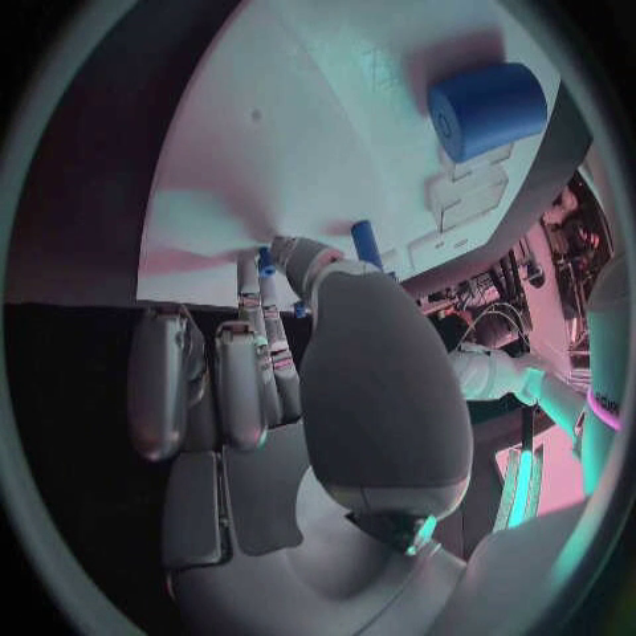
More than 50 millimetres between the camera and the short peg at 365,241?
Yes
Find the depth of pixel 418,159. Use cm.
8.5 centimetres
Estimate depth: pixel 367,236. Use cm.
11.8 centimetres
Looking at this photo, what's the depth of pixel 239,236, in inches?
4.4 inches
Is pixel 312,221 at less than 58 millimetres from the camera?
No
